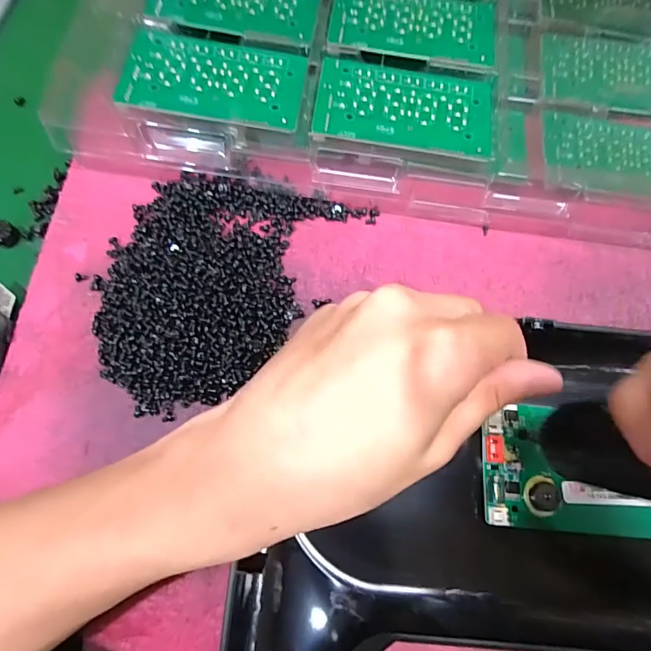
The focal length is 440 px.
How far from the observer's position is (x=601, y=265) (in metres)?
0.27

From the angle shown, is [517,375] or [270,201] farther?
[270,201]

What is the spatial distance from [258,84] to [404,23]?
107 millimetres

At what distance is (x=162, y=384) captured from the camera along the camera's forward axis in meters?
0.23

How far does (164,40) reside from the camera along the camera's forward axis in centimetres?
27.0

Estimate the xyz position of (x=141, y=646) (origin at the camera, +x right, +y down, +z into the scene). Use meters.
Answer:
(-0.086, 0.150, 0.205)

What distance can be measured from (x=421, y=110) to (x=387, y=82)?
28mm

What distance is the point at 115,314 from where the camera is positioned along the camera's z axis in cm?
23.8

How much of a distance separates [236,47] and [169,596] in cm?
30.9

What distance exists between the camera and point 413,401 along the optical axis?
0.432 ft

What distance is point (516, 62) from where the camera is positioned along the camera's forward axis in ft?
0.99

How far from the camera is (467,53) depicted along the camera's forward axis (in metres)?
0.28

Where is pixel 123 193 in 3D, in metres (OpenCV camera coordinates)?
(-0.122, -0.080, 0.266)

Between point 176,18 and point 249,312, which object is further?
point 176,18

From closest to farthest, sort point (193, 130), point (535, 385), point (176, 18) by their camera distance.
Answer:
1. point (535, 385)
2. point (193, 130)
3. point (176, 18)

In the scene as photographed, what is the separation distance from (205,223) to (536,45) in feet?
0.85

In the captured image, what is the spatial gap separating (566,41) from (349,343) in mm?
307

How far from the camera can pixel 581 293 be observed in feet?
0.86

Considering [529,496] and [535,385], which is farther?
[529,496]

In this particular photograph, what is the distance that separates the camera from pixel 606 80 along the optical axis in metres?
0.30

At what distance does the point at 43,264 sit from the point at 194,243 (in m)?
0.09

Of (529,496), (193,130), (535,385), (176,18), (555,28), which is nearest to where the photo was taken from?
(535,385)

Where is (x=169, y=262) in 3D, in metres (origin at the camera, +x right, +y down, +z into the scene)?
(-0.085, -0.034, 0.240)
